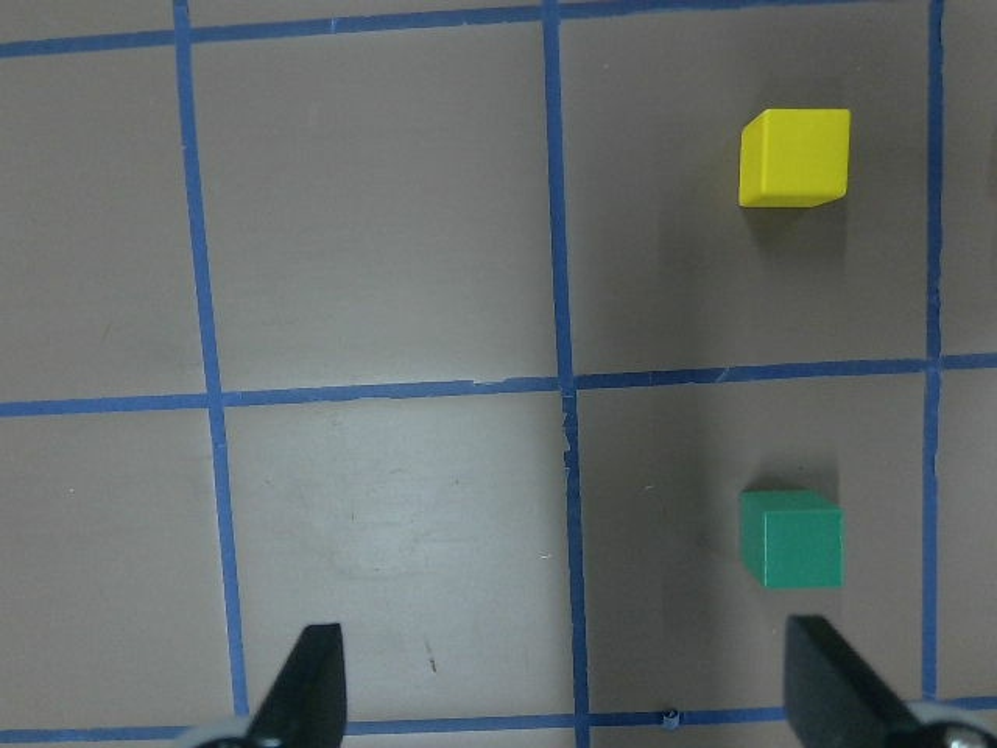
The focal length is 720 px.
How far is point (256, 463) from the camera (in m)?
0.494
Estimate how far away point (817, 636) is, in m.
0.133
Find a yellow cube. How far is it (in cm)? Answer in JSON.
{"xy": [795, 148], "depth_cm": 42.0}
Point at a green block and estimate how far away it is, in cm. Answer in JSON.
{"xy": [790, 529], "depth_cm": 43.8}
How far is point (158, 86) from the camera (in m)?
0.471
